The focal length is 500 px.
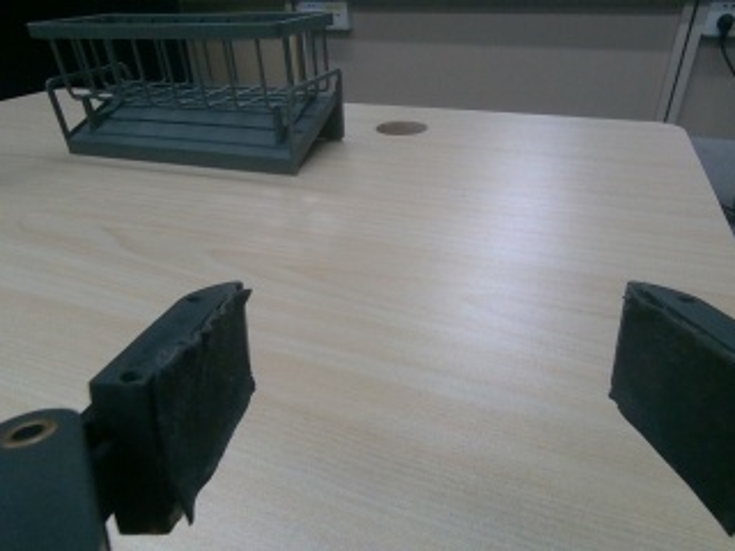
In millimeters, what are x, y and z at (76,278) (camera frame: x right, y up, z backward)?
(-149, -2, -259)

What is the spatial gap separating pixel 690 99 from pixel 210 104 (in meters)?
1.509

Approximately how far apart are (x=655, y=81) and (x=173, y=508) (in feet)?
5.590

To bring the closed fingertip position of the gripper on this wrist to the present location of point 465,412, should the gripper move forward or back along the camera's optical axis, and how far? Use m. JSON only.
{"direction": "forward", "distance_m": 0.060}

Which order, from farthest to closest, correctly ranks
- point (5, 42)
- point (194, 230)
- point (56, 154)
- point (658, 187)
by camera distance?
point (5, 42), point (56, 154), point (658, 187), point (194, 230)

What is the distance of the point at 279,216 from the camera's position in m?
0.313

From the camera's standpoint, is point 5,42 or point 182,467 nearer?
point 182,467

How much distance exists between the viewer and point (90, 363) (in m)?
0.203

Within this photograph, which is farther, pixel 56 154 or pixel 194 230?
pixel 56 154

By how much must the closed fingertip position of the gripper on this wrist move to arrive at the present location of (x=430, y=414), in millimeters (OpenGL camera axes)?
(9, -40, -60)

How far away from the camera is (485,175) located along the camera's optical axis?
356 millimetres

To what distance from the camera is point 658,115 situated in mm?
1455

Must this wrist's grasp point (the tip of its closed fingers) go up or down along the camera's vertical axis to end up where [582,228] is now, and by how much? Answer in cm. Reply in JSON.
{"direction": "up", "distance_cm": 3.6}

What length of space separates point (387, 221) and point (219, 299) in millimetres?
218

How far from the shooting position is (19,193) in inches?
14.28

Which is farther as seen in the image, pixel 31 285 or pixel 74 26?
pixel 74 26

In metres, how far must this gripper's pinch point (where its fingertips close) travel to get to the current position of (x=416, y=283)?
0.131

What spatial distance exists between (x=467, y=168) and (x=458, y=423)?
0.243 meters

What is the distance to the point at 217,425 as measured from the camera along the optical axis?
82 mm

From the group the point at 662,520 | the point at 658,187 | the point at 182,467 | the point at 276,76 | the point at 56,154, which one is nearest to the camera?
the point at 182,467

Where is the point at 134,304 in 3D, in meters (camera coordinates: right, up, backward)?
(-0.110, -0.014, -0.238)

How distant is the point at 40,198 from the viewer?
1.167 ft

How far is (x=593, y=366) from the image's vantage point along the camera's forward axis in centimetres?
18.8

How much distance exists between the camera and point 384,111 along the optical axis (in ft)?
1.692

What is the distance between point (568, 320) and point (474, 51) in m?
1.564

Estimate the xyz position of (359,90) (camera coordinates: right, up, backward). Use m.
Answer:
(-0.027, 0.667, -1.798)

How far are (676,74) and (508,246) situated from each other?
1.478 m
